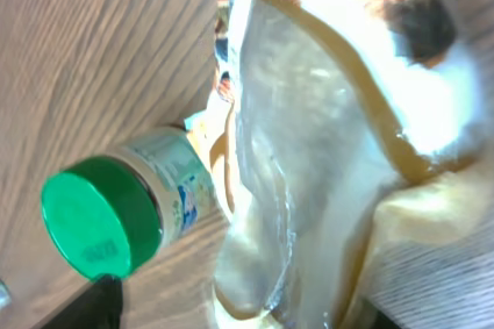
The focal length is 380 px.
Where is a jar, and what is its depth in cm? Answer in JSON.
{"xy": [124, 201], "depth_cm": 18.0}
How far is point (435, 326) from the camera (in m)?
0.204
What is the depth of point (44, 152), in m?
0.335
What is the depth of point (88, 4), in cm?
24.8
